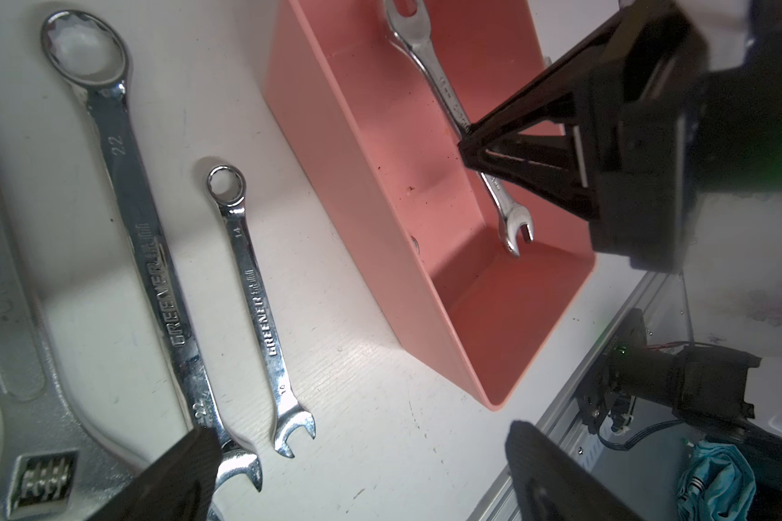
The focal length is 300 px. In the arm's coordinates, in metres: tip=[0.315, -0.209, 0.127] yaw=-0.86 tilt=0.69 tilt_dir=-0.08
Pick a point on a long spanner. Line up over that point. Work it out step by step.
Long spanner: at (85, 49)
Going straight down, the gripper lands at: (276, 351)
Offset right in the image ≈ -0.090 m
Offset up in the image ≈ 0.149 m
Image right, in the arm's axes = (cos(yaw), sin(yaw)) = (cos(-0.86), sin(-0.86)) = (0.652, -0.758)
Image up, in the arm's axes = (-sin(yaw), cos(yaw)) = (0.758, 0.652)
Move = offset right × image right + offset up × image up = -0.090 × (0.652, -0.758) + 0.149 × (0.758, 0.652) = (0.054, 0.165) m
Goal = tip + move = (0.315, -0.209) + (0.054, 0.165) = (0.369, -0.044) m
Length of the move = √(0.054² + 0.165²) = 0.174 m
Lined up already (within 0.02 m)? 0.174 ≥ 0.02, so no
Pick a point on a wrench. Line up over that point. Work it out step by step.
Wrench: at (293, 417)
Going straight down, the gripper lands at: (276, 351)
Offset right in the image ≈ 0.011 m
Offset up in the image ≈ -0.042 m
Image right, in the arm's axes = (cos(yaw), sin(yaw)) = (cos(-0.86), sin(-0.86)) = (0.652, -0.758)
Image up, in the arm's axes = (-sin(yaw), cos(yaw)) = (0.758, 0.652)
Move = offset right × image right + offset up × image up = 0.011 × (0.652, -0.758) + (-0.042) × (0.758, 0.652) = (-0.025, -0.036) m
Goal = tip + move = (0.315, -0.209) + (-0.025, -0.036) = (0.290, -0.245) m
Length of the move = √((-0.025)² + (-0.036)²) = 0.044 m
Lined up already (within 0.02 m)? 0.044 ≥ 0.02, so no
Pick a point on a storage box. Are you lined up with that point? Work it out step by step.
Storage box: at (475, 306)
Going straight down, the gripper lands at: (276, 351)
Offset right in the image ≈ 0.164 m
Offset up in the image ≈ 0.017 m
Image right, in the arm's axes = (cos(yaw), sin(yaw)) = (cos(-0.86), sin(-0.86)) = (0.652, -0.758)
Image up, in the arm's axes = (-sin(yaw), cos(yaw)) = (0.758, 0.652)
Move = offset right × image right + offset up × image up = 0.164 × (0.652, -0.758) + 0.017 × (0.758, 0.652) = (0.120, -0.113) m
Goal = tip + move = (0.315, -0.209) + (0.120, -0.113) = (0.435, -0.322) m
Length of the move = √(0.120² + (-0.113)²) = 0.165 m
Lined up (within 0.02 m)? 0.165 ≥ 0.02, so no
